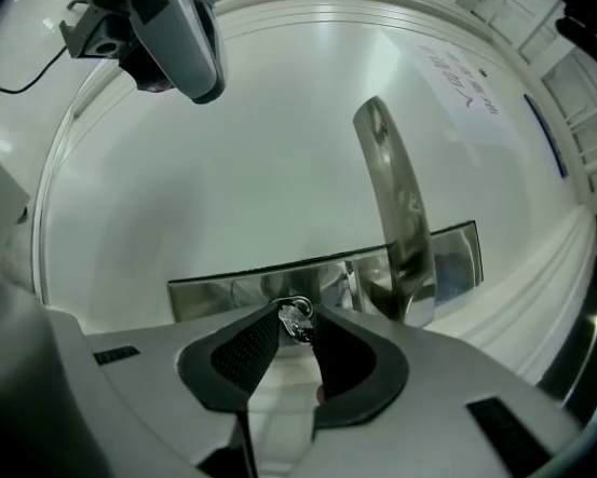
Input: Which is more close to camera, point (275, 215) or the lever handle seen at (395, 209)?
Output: The lever handle seen at (395, 209) is in front.
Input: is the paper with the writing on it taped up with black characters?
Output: No, the characters on the paper are red.
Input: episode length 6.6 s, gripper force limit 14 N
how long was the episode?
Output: The episode was 6.6 s long.
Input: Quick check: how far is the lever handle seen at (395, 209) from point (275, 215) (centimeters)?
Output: It comes to 9.9 centimeters.
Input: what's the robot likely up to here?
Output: Working a key in a door lock
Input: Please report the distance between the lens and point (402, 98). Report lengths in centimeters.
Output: It's 14.2 centimeters away.
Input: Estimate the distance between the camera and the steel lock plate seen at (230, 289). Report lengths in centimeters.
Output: Roughly 13.9 centimeters from the viewpoint.
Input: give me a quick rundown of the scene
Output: A gripper with dark textured finger pads is up against a pale door with a shiny metal plate and a curved handle. A sheet with writing is stuck on the door, and another grey device with a cable shows at the upper left. Some light-coloured framework is visible off to the right.
